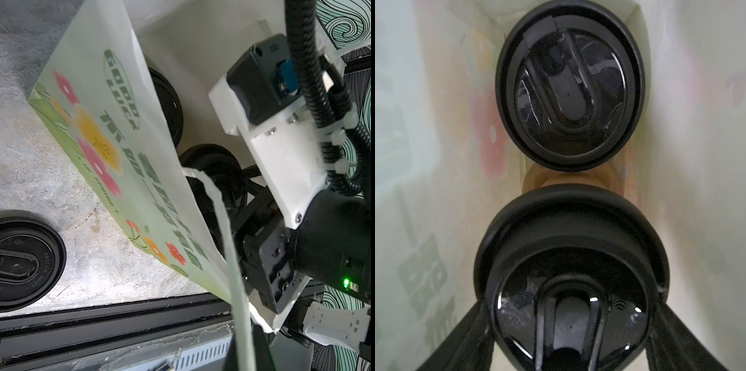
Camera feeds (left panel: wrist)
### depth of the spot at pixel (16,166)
Looks like 31.6 centimeters.

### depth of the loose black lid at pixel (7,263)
Looks like 29.3 centimeters.

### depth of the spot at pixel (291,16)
Looks like 7.5 centimeters.

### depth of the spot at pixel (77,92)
Looks like 17.8 centimeters.

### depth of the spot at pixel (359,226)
Looks like 11.9 centimeters.

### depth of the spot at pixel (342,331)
Looks like 30.8 centimeters.

